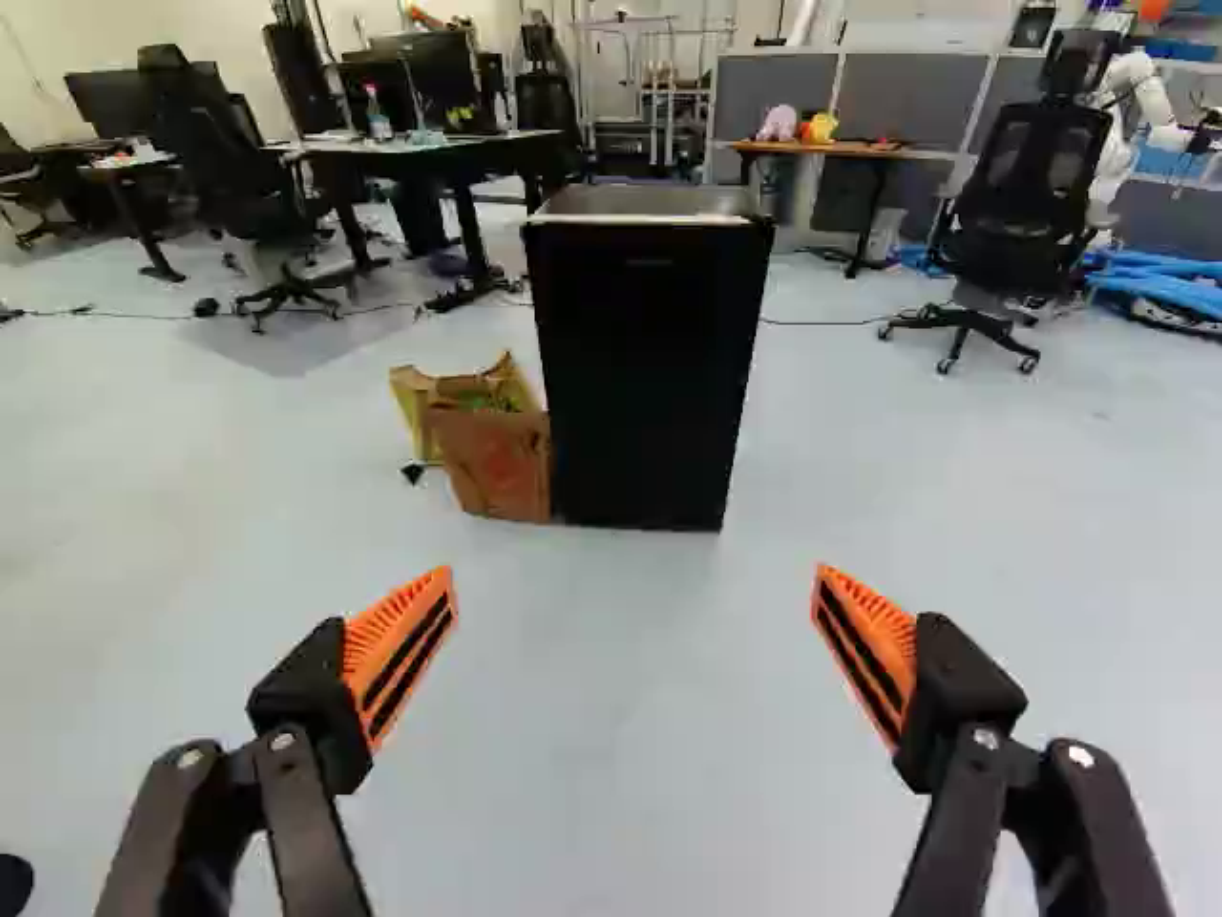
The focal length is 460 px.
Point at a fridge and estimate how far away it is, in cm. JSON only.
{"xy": [648, 365], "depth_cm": 96.6}
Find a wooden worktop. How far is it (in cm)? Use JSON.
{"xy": [869, 151], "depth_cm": 260.4}
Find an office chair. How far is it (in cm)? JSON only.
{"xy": [1016, 213], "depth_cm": 170.0}
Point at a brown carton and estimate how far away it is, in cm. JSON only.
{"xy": [493, 465], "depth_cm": 126.7}
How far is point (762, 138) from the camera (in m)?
2.872
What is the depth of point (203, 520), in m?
1.316
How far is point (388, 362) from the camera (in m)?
2.079
